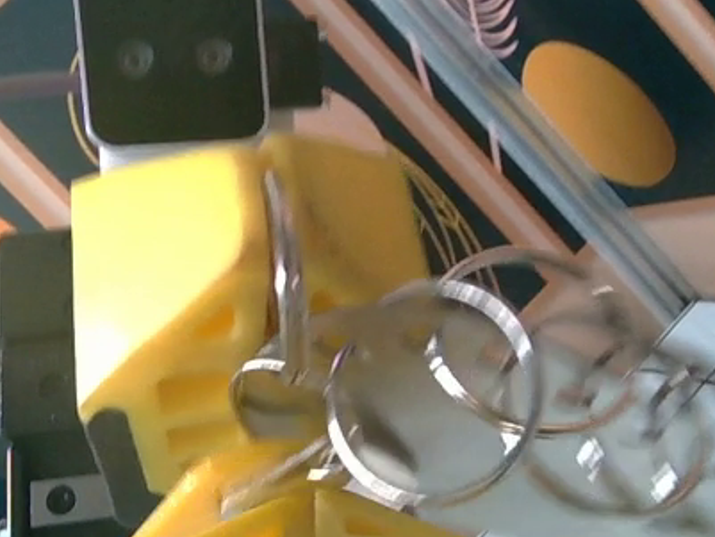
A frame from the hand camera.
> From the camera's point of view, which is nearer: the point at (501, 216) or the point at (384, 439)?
the point at (384, 439)
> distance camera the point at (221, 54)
about 16 centimetres
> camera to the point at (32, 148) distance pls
about 68 centimetres
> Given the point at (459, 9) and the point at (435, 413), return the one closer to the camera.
the point at (435, 413)
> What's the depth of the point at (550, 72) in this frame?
about 70 centimetres
